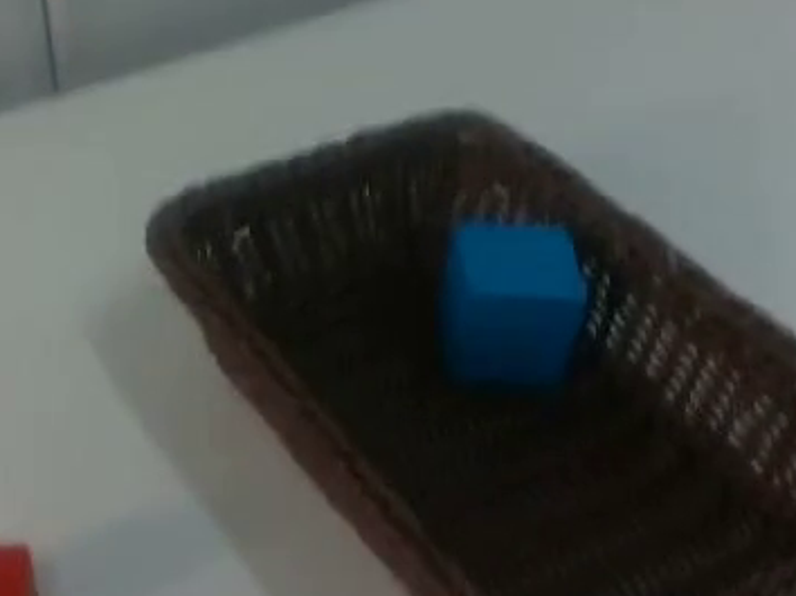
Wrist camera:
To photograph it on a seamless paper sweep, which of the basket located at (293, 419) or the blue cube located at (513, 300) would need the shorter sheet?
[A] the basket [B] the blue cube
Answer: B
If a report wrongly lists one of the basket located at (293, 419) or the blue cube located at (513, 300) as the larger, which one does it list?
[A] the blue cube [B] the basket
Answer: A
